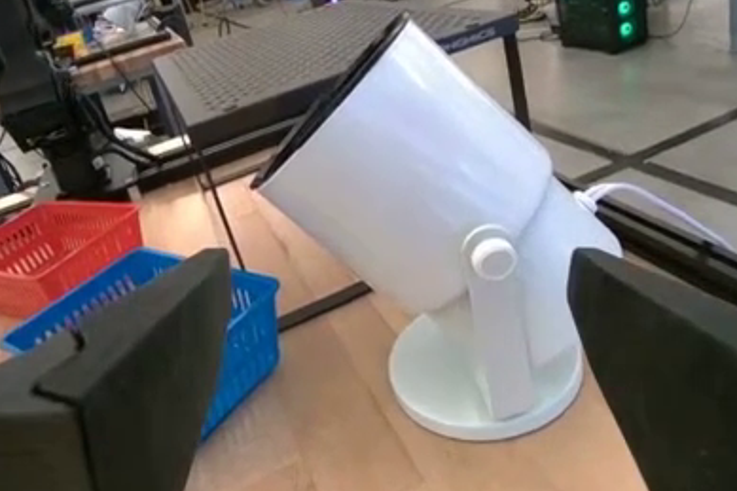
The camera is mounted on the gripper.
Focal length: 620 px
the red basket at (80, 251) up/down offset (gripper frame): 6.8 inches down
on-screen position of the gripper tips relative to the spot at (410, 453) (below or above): above
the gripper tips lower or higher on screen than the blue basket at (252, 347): higher
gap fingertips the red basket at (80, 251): 17.2 inches
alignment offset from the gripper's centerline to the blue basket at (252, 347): 2.6 inches to the left / 6.5 inches down
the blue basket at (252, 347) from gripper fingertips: 10.5 inches
